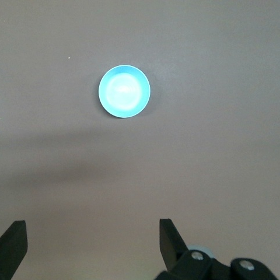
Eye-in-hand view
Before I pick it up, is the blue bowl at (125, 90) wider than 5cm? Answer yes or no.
yes
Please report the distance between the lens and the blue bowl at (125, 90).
about 56.3cm
